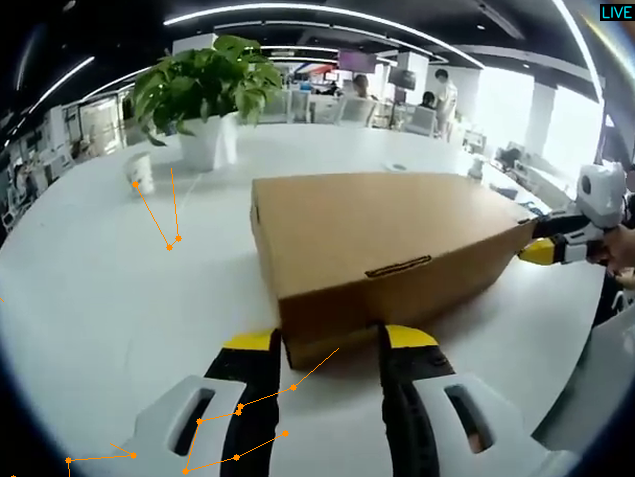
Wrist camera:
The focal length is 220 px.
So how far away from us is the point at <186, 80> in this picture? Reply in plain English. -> Approximately 27.5 cm.
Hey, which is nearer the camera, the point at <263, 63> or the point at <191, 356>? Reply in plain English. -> Looks like the point at <191, 356>.
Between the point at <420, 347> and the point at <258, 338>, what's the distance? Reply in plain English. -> I get 7.4 cm.
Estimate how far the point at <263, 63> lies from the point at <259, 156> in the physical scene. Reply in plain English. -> My estimate is 24.5 cm.
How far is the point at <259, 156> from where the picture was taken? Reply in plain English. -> Maybe 53.1 cm.
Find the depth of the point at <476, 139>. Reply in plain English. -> Somewhere near 354.2 cm.
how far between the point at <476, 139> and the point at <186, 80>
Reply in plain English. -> Estimated: 528.0 cm.
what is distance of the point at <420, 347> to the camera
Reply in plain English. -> About 7.9 cm.
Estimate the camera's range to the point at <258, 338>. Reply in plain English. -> About 9.7 cm from the camera.
